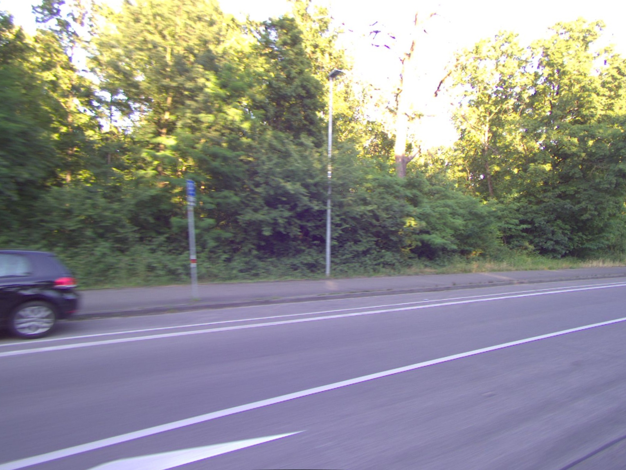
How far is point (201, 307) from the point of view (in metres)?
9.76

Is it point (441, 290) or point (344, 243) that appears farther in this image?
point (344, 243)

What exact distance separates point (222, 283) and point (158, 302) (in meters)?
3.75

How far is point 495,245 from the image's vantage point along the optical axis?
27.9 meters

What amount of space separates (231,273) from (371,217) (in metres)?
7.79

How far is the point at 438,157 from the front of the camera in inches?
1487

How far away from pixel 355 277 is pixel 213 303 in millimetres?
7887

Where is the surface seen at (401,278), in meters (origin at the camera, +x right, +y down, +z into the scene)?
(3.81, 1.81, 16.72)

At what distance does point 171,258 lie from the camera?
13782mm

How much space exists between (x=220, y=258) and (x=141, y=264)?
12.6 feet

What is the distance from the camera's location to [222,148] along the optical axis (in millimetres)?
14801

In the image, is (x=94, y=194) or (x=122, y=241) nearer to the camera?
(x=94, y=194)

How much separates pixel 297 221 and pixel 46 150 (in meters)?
11.1

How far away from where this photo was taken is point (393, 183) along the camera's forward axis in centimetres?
2095

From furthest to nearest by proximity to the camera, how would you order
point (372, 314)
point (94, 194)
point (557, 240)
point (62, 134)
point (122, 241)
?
point (557, 240), point (62, 134), point (122, 241), point (94, 194), point (372, 314)

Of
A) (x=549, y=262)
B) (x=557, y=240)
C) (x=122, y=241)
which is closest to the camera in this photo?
(x=122, y=241)

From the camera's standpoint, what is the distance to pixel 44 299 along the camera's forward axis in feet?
21.9

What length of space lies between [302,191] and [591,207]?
89.8ft

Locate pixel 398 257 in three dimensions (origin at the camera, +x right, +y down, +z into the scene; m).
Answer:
(4.48, 1.13, 20.33)

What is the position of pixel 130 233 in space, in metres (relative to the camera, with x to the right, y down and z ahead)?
(-6.56, -0.06, 13.63)

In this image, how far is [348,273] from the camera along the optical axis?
1735 cm

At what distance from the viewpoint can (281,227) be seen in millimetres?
16589
